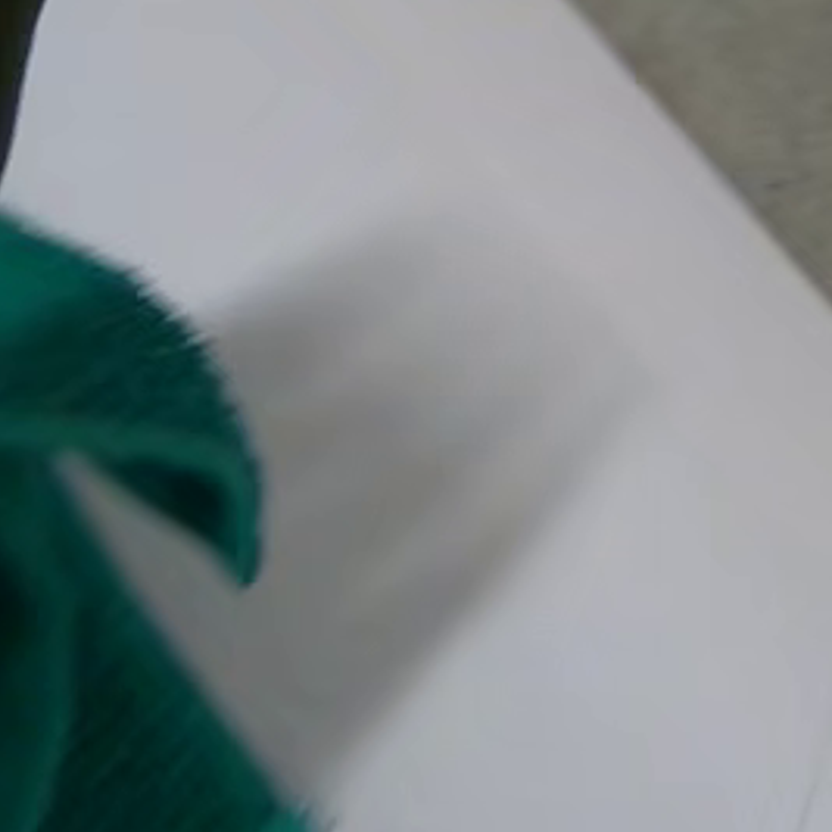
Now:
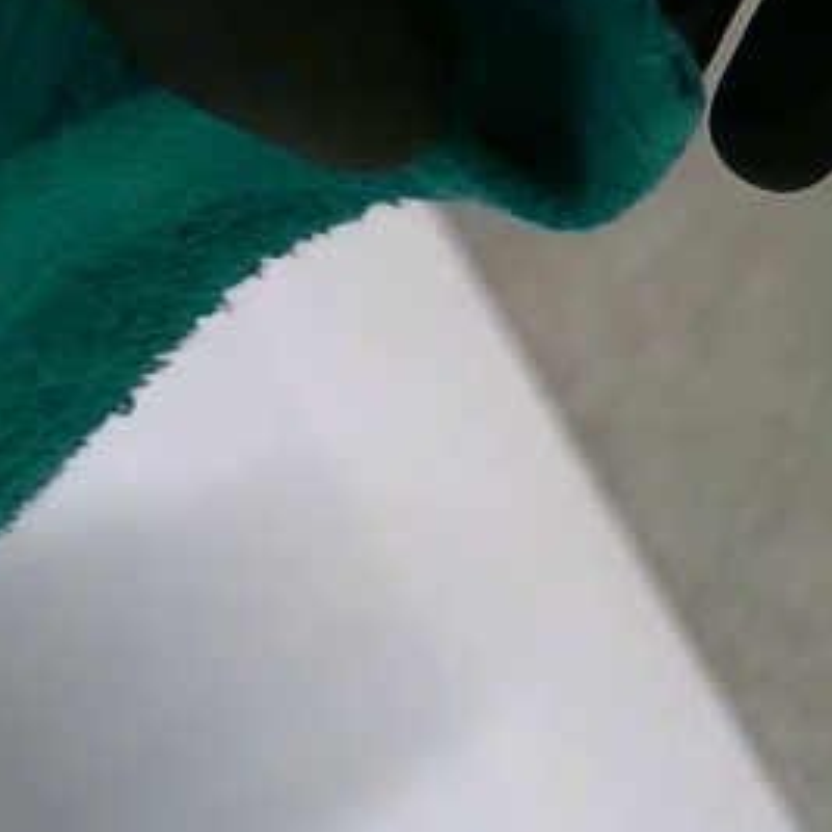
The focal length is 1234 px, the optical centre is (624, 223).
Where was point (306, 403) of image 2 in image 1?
[375, 46]
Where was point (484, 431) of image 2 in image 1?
[546, 62]
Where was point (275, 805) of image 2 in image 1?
[450, 394]
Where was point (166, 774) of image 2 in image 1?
[346, 376]
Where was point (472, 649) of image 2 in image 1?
[586, 253]
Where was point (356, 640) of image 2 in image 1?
[481, 252]
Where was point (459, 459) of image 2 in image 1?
[530, 88]
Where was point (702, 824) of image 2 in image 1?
[823, 386]
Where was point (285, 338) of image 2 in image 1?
out of view
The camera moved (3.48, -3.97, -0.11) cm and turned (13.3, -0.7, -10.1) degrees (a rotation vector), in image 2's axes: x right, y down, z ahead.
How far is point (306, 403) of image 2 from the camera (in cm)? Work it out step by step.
Match in image 1: (375, 46)
Lens distortion: small
Corrected for the turn = (375, 46) rotated by (-13.3, 0.7, 10.1) degrees = (402, 293)
Shift in y = 293 - 403 = -110 px
Pixels from centre = 293 - 223 = 70 px
Depth = (focal length * move down - pixels from centre * move ahead) / shift = (1234 * (-3.97) - 70 * (-0.11)) / (-110) = (-4898.98 - (-7.7)) / (-110) = -4891.28 / (-110) = 44.5 cm
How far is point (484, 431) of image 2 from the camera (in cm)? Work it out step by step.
Match in image 1: (546, 62)
Lens distortion: small
Corrected for the turn = (546, 62) rotated by (-13.3, 0.7, 10.1) degrees = (565, 338)
Shift in y = 338 - 431 = -93 px
Pixels from centre = 338 - 223 = 115 px
Depth = (focal length * move down - pixels from centre * move ahead) / shift = (1234 * (-3.97) - 115 * (-0.11)) / (-93) = (-4898.98 - (-12.65)) / (-93) = -4886.33 / (-93) = 52.5 cm
